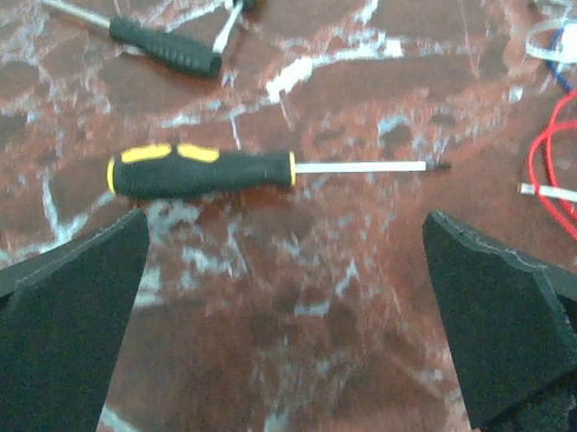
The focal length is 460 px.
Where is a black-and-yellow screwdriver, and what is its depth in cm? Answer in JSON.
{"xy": [160, 170], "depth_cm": 20.2}
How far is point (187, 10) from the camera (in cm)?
29.3
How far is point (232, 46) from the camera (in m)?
0.274
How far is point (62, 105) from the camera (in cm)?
25.5
